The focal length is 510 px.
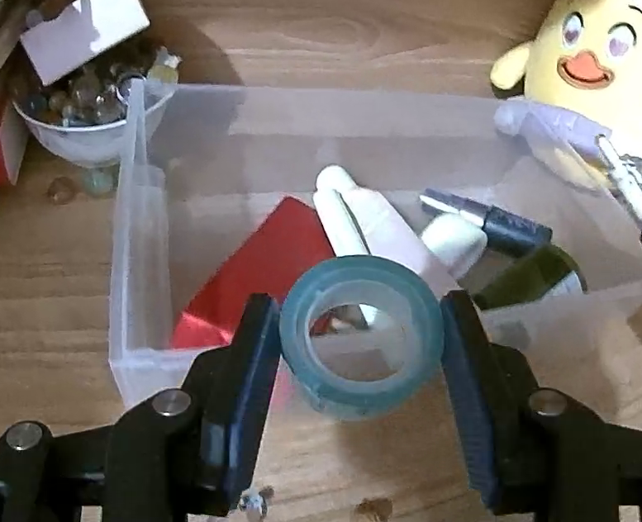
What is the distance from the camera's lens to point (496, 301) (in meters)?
0.25

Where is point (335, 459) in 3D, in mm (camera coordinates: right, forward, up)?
(5, 217, -90)

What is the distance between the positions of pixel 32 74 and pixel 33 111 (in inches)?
0.99

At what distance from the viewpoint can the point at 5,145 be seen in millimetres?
248

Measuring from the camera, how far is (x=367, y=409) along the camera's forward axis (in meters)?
0.11

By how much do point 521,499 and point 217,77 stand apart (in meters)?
0.36

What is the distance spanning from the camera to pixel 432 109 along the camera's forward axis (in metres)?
0.30

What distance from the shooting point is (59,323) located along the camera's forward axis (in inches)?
9.19

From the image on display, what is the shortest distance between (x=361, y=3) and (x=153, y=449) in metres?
0.36

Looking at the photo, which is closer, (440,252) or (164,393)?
(164,393)

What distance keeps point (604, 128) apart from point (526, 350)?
178 mm

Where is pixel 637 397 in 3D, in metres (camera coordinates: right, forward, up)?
(0.187, 0.256, -0.091)

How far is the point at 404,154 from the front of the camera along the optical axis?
0.32m

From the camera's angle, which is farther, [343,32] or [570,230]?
[343,32]

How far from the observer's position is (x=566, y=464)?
66 millimetres

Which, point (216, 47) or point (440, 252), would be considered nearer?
point (440, 252)

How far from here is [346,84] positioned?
0.40 m

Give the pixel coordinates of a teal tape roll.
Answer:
(361, 347)
